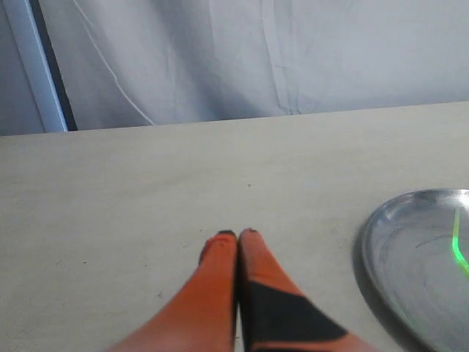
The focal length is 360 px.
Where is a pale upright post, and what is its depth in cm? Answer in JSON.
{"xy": [40, 66], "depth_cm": 63.5}
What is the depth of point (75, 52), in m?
0.64
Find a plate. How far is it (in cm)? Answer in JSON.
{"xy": [403, 250], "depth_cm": 36.7}
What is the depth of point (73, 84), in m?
0.67
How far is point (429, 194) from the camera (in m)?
0.43
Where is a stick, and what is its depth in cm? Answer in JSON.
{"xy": [455, 243], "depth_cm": 37.4}
